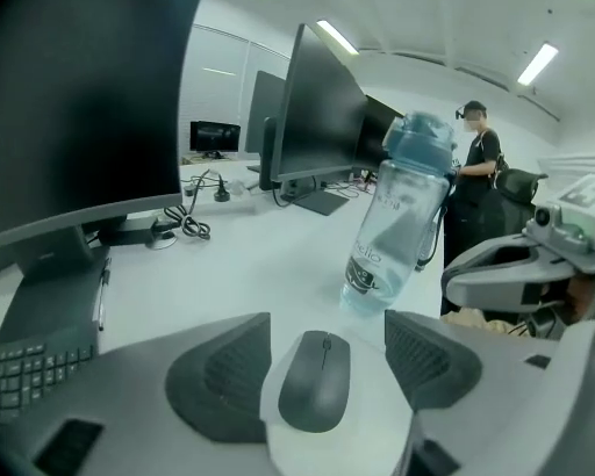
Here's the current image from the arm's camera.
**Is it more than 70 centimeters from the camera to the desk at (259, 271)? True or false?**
False.

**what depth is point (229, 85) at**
201.9 centimeters.

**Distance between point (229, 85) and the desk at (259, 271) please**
300.9 centimeters.

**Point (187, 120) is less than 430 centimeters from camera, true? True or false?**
True.

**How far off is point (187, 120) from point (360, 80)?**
381.7 centimeters.

